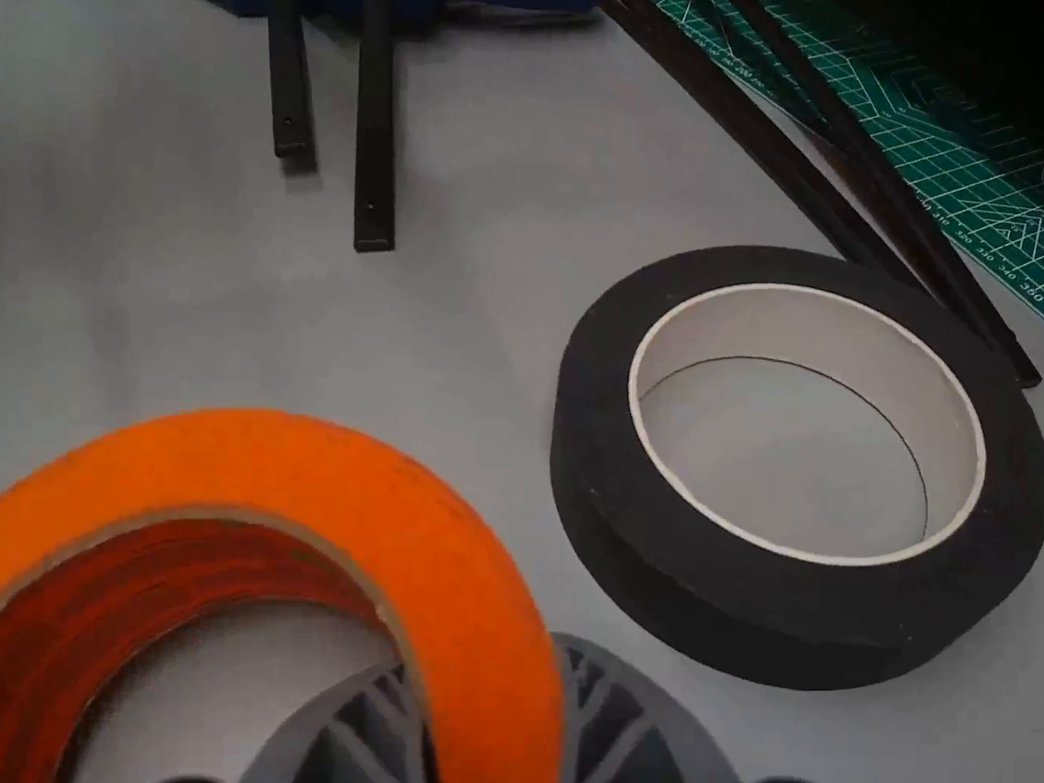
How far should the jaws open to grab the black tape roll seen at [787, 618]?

10.5 cm.

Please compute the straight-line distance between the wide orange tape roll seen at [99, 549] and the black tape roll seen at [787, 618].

12.0 cm.

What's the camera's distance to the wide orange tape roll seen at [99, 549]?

11.9 cm.

